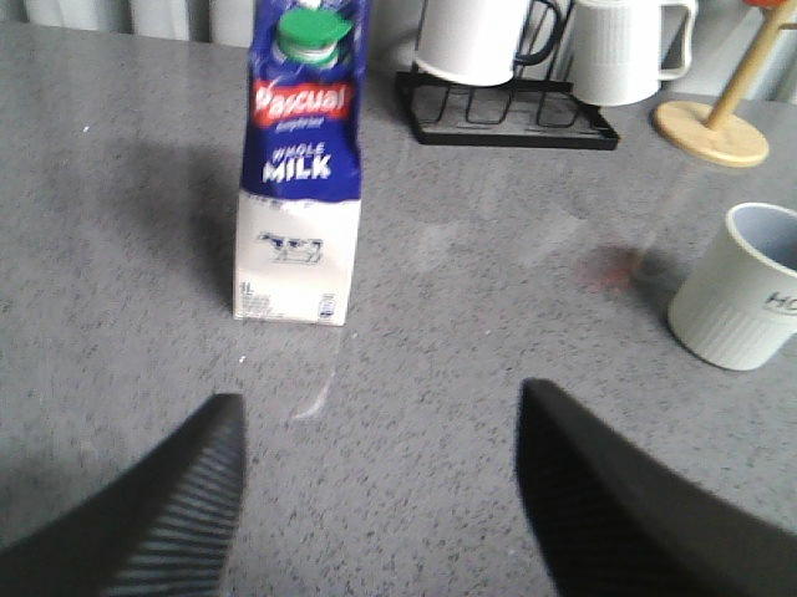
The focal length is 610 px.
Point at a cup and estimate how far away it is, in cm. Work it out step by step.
Location: (618, 71)
Edge pixels: (574, 52), (690, 52)
Size in pixels = 690 − 574 = 116 px
True size ≈ 10.7 cm
Depth = focal length × true size ÷ size in pixels = 610 × 10.7 ÷ 116 = 56.3 cm
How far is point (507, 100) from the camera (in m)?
0.70
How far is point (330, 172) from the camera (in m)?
0.33
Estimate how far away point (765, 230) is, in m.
0.45
